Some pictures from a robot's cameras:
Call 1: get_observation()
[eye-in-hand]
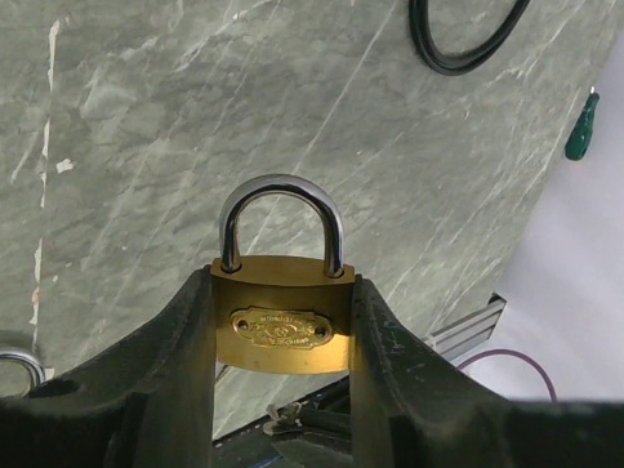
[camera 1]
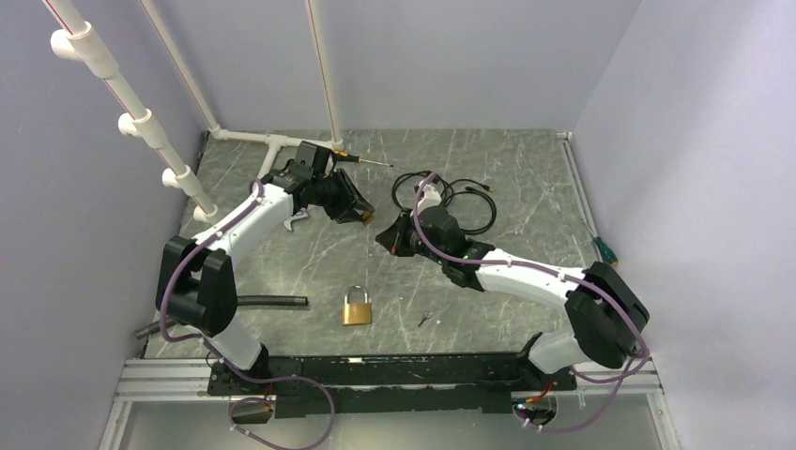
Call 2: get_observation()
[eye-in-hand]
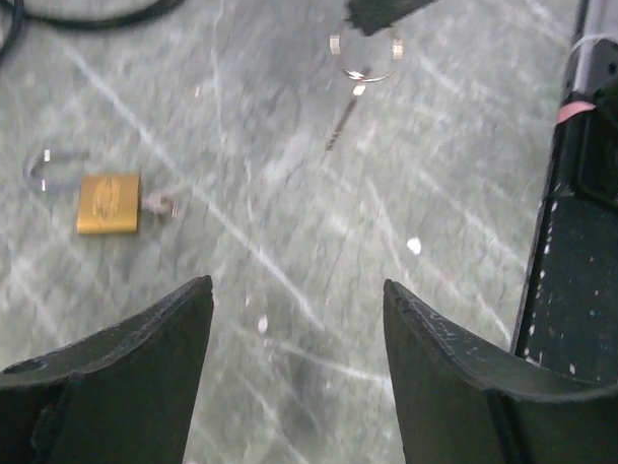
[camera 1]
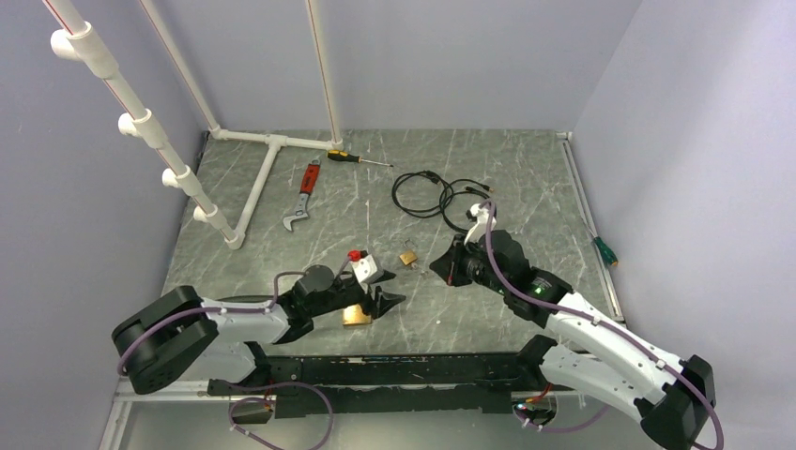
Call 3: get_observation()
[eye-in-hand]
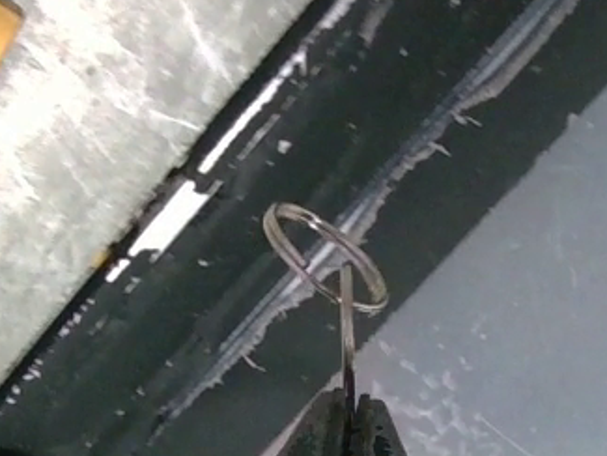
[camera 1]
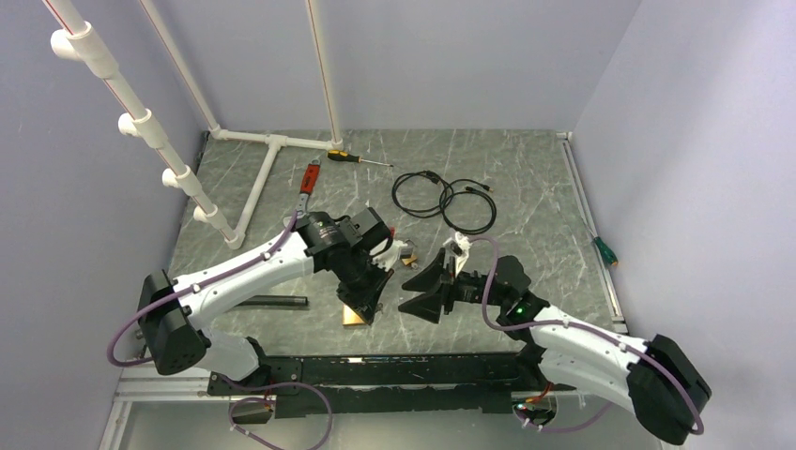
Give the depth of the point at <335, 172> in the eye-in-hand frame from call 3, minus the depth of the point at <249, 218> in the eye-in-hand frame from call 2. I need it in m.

0.044 m.

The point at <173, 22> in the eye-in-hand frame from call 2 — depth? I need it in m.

0.338 m.

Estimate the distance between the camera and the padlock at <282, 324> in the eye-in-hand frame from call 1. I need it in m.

0.142 m.

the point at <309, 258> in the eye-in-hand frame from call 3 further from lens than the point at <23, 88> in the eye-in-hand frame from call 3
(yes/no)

Yes.

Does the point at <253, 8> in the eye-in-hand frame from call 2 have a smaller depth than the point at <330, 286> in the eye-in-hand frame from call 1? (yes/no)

No.

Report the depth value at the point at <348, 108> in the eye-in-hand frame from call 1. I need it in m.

0.356 m.

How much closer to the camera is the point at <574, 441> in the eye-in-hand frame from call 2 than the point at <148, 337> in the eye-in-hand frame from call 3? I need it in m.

0.276 m.

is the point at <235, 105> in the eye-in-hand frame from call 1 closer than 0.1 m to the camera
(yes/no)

No.

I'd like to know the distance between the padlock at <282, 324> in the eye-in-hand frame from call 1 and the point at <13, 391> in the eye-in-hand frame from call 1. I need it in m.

0.218 m.

